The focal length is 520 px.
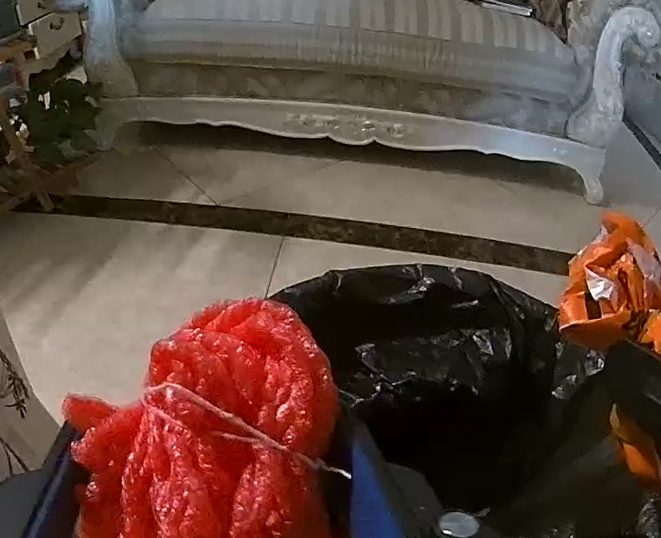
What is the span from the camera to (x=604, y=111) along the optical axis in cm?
130.8

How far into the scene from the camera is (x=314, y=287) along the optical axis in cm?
31.0

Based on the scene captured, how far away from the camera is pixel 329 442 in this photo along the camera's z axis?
0.103 m

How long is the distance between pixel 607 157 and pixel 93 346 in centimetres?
188.8

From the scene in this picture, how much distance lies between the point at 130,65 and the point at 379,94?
2.423ft

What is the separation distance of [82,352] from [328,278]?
2.617 feet

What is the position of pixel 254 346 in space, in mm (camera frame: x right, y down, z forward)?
(-16, 17, 109)

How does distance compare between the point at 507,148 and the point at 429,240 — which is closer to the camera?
the point at 429,240

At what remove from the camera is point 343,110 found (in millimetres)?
1433

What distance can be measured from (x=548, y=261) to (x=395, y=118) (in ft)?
1.896

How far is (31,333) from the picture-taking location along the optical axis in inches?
37.27

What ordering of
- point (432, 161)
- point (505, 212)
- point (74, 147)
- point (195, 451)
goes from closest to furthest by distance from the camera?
point (195, 451), point (74, 147), point (505, 212), point (432, 161)

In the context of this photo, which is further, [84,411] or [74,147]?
[74,147]

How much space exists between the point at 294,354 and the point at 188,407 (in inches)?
1.01

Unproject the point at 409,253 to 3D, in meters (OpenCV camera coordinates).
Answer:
(0.193, -0.039, 1.242)

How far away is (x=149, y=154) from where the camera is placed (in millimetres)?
1529

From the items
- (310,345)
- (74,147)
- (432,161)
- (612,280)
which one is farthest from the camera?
(432,161)

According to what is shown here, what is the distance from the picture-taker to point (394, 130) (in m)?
1.458

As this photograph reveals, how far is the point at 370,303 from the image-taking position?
31.5 centimetres

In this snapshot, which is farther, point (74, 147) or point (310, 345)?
point (74, 147)

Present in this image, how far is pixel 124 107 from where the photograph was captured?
144.6 centimetres

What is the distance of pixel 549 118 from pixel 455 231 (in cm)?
47.4

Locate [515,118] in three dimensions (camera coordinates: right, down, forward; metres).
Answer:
(0.553, -0.431, 1.386)
